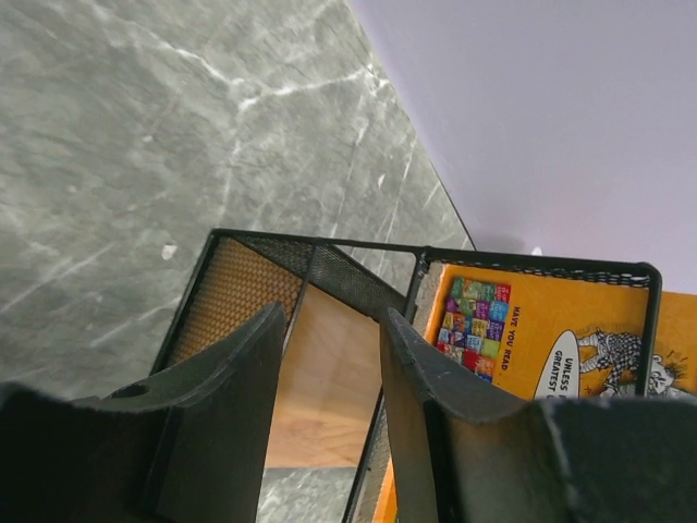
Tell me the distance from the viewpoint to the spot at pixel <313, 123>. No need to be exact. Depth: 0.36 metres.
What's the distance from my viewpoint to the spot at pixel <490, 315>? No need to be exact. Close to 0.18 metres.
How far is the spot at pixel <490, 315> away from the spot at pixel <244, 39>? No need to be exact. About 0.24 metres.
How much more distant from the viewpoint is the spot at pixel <576, 233> than the spot at pixel <154, 319>? No need to be exact. Close to 0.34 metres.
